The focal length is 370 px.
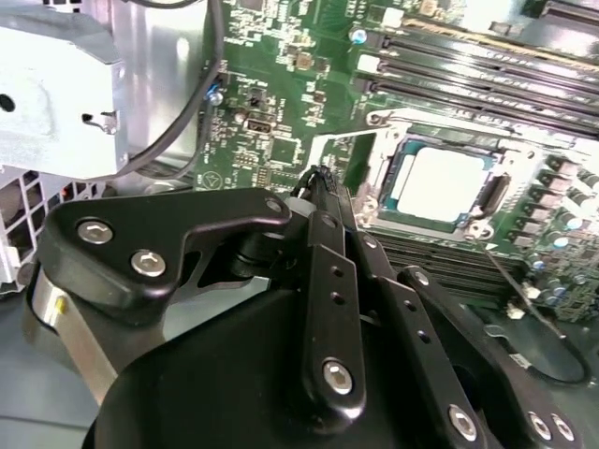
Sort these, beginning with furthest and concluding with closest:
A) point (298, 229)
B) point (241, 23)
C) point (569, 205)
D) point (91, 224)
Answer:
point (569, 205), point (241, 23), point (298, 229), point (91, 224)

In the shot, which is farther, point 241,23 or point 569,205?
point 569,205

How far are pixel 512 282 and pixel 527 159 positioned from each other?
3.50 inches

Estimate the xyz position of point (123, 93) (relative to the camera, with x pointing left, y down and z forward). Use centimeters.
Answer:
(6.2, -4.6, 13.0)

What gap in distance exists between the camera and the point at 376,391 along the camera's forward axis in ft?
0.25

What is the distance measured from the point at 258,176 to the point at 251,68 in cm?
6.2

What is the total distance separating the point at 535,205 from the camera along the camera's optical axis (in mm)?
227

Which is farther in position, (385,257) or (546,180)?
(546,180)

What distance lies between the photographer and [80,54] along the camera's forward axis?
4.57 inches

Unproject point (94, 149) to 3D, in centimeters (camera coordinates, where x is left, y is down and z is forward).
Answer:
(7.3, -2.6, 13.2)

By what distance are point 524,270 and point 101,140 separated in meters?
0.26

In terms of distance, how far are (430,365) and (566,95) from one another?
7.47 inches

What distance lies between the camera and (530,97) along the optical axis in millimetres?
195

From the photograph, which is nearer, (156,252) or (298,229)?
(156,252)

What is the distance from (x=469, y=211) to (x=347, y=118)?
3.84 inches

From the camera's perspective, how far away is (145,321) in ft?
0.24

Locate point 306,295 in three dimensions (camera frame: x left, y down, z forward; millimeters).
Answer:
(-2, 17, 84)

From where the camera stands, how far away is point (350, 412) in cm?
6.1

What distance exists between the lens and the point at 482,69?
0.614ft

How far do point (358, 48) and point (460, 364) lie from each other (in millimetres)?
154

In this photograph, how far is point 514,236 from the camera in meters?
0.24

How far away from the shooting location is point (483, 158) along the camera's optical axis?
209 millimetres

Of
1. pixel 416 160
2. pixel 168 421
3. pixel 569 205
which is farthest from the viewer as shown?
pixel 569 205
